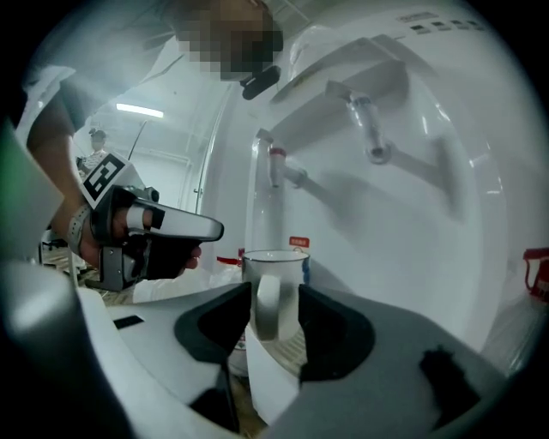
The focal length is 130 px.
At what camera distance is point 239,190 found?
63.7 cm

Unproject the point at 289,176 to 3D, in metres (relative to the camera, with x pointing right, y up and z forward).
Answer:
(0.020, 0.059, 0.172)

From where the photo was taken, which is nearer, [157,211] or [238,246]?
[157,211]

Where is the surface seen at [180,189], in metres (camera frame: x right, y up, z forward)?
(-2.768, 0.887, 3.273)

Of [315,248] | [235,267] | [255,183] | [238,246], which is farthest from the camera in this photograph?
[238,246]

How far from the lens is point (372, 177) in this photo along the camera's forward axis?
0.10m

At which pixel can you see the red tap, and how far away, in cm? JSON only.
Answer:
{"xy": [276, 163], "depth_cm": 14.8}

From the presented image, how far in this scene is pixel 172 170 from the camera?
3.17 metres

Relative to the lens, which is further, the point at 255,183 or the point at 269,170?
the point at 255,183

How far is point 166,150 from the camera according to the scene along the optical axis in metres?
2.96

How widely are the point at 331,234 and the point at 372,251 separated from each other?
45 millimetres

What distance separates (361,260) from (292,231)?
9.2cm

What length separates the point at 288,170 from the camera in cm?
16.7

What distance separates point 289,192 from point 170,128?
4224 mm

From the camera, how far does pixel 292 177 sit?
0.17m

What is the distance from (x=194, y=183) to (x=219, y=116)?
3.23 meters

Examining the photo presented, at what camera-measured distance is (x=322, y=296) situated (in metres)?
0.07

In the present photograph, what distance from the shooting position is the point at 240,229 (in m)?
0.61
